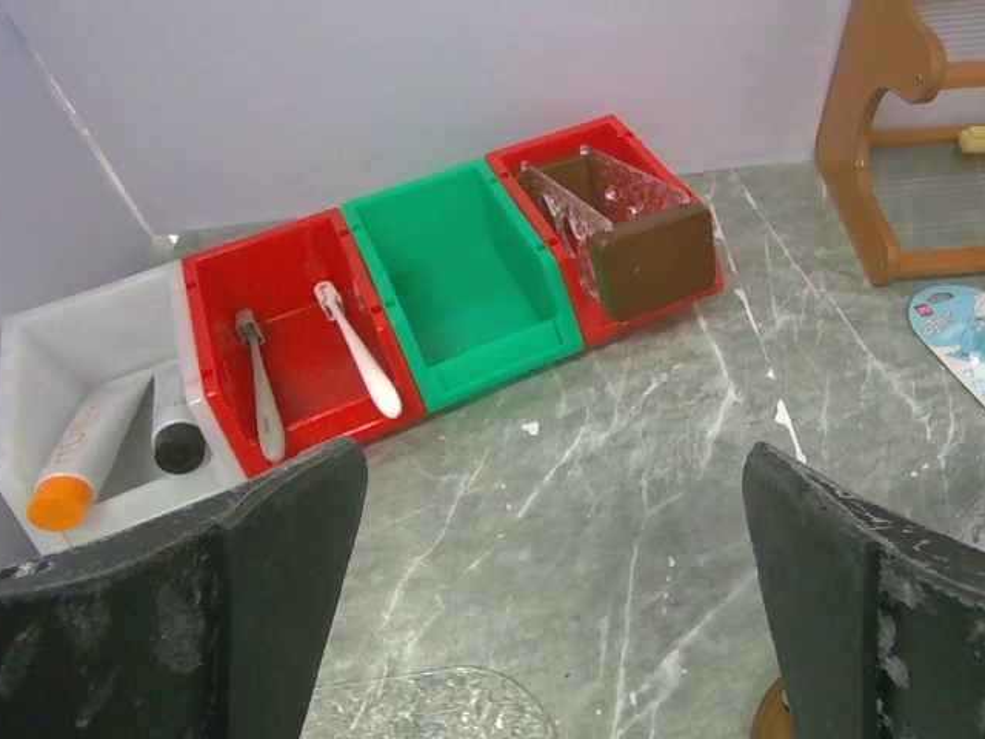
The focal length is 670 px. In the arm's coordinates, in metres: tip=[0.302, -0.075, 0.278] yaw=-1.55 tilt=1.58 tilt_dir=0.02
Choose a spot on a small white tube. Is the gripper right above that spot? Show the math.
Small white tube: at (74, 473)
Spot straight below the gripper: (586, 722)
Offset right in the image ≈ -0.307 m
Offset up in the image ≈ 0.120 m
Image right, in the arm's axes = (cos(yaw), sin(yaw)) = (cos(-1.55), sin(-1.55)) = (0.021, -1.000)
Image up, in the arm's axes = (-sin(yaw), cos(yaw)) = (1.000, 0.021)
Move = offset right · image right + offset up · image up = -0.307 · (0.021, -1.000) + 0.120 · (1.000, 0.021) = (0.114, 0.310) m
Goal = tip + move = (0.302, -0.075) + (0.114, 0.310) = (0.416, 0.235) m
Length of the move = √(0.114² + 0.310²) = 0.330 m
Lined up (within 0.02 m)? 0.330 ≥ 0.02, so no
